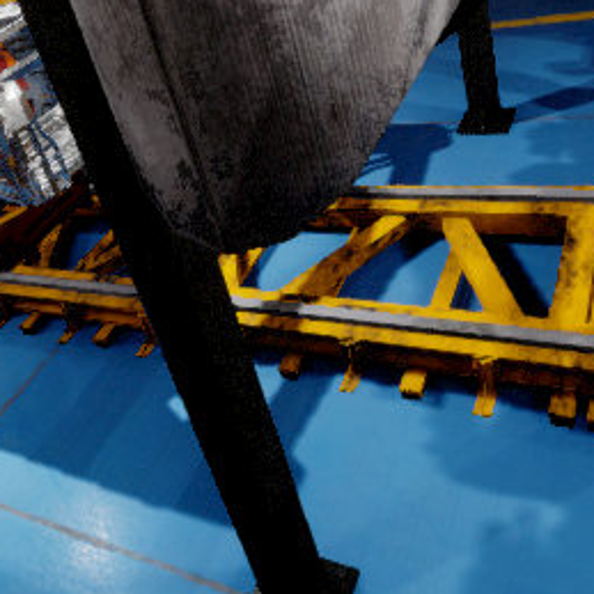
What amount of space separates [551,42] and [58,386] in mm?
5136

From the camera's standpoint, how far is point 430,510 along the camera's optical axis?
333cm

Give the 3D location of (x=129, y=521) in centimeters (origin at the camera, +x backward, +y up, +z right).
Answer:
(-356, -102, -80)

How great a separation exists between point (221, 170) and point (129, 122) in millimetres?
161

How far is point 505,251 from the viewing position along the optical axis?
4.52 metres

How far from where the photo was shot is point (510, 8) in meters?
7.50

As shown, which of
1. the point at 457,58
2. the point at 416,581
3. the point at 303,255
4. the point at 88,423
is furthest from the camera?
the point at 457,58

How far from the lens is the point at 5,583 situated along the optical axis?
3.43 meters

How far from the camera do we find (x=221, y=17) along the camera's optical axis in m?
0.81

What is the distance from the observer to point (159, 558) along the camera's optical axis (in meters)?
3.39

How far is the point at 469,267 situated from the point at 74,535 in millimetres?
2444

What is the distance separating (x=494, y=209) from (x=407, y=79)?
3648 millimetres

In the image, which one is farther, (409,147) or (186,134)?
(409,147)

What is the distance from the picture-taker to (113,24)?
867mm

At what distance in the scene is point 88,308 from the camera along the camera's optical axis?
15.8 feet

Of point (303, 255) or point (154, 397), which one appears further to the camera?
point (303, 255)

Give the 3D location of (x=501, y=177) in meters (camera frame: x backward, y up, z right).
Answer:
(-5.13, 0.84, 1.34)

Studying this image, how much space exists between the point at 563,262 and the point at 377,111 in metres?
3.29

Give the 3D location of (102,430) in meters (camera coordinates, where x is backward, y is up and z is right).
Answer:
(-4.05, -0.70, -1.08)

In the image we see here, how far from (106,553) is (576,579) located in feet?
6.25

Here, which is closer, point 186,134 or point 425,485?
point 186,134

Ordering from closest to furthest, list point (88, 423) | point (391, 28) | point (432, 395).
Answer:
point (391, 28) → point (432, 395) → point (88, 423)

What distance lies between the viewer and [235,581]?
3245 millimetres
